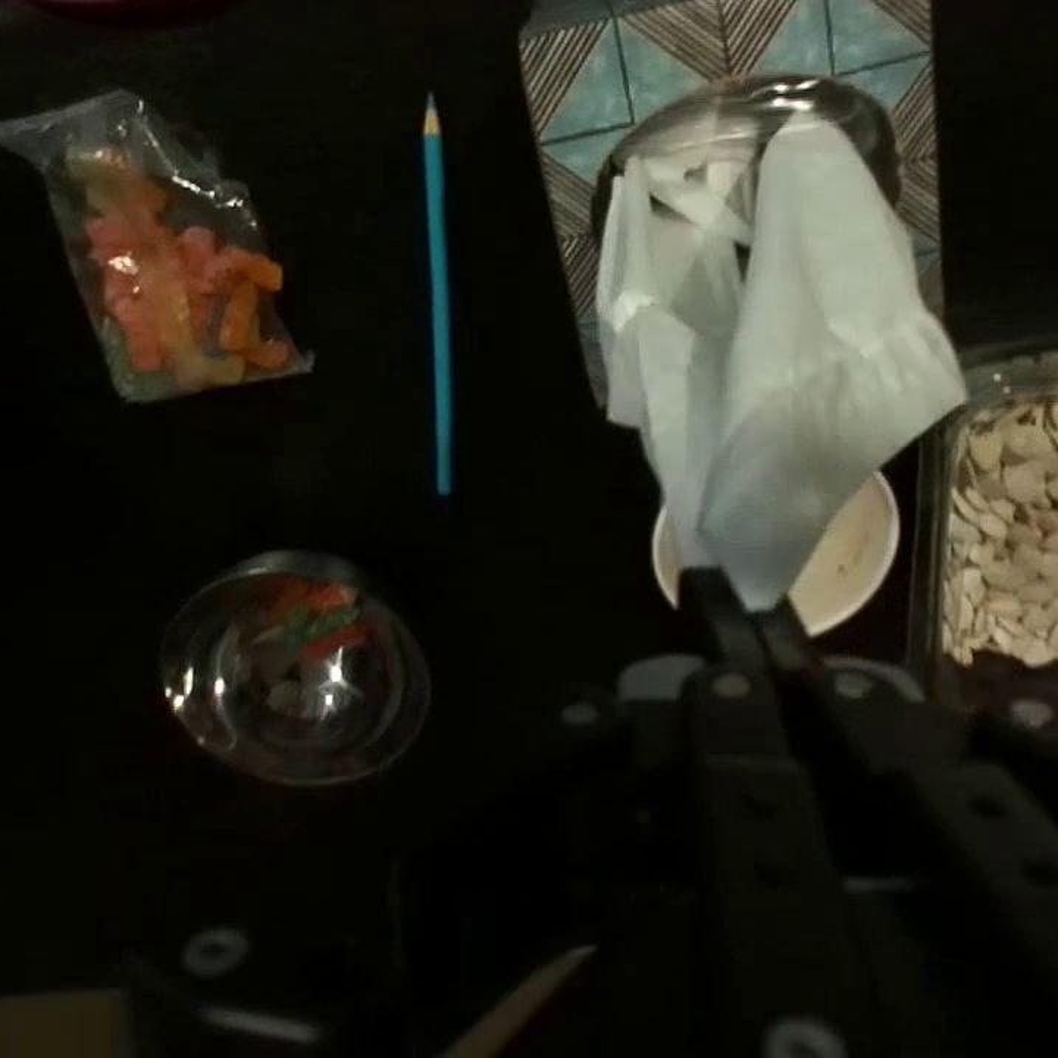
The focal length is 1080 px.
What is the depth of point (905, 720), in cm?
12.1
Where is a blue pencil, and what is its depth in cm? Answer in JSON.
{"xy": [431, 127], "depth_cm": 42.5}
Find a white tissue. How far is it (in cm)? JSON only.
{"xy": [744, 428], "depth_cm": 15.0}
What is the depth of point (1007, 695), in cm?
52.0
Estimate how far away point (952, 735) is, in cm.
12.1
